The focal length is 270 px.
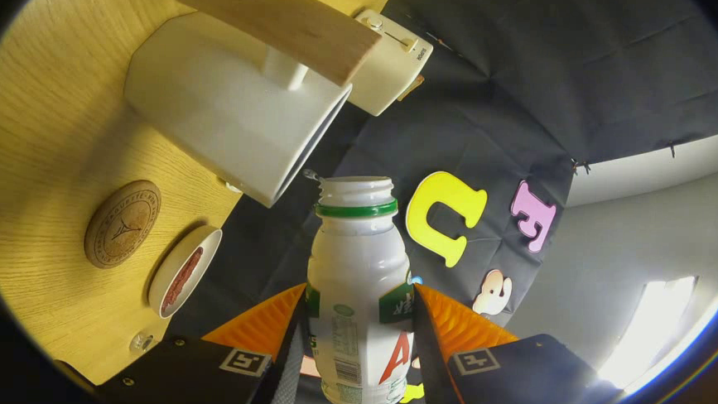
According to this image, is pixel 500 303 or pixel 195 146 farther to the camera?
pixel 500 303

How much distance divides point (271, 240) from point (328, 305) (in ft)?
2.083

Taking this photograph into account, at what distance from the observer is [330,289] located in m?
0.113

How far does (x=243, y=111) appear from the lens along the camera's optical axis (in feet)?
0.255

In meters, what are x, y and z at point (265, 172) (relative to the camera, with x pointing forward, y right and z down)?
(0.086, -0.031, -0.011)

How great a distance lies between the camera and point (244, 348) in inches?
3.17

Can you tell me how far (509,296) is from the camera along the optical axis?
892 mm

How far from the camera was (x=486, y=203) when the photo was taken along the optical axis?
0.838 m

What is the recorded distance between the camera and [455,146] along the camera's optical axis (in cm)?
79.5

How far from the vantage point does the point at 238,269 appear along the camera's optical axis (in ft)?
2.261

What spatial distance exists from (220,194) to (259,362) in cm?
32.8

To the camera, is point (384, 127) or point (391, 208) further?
point (384, 127)

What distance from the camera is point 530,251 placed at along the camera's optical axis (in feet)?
2.966

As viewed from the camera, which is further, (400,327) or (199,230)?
(199,230)

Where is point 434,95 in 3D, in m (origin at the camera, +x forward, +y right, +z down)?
(0.764, 0.236, -0.378)

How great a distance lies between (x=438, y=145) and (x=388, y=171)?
7.37 inches

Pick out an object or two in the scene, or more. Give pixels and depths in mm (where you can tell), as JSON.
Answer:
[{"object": "open juice bottle", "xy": [358, 286], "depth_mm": 109}, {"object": "white cup", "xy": [225, 108], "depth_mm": 77}, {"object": "round wooden coaster", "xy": [122, 223]}, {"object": "worktop", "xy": [76, 37]}]

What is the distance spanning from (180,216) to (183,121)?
21.0 cm
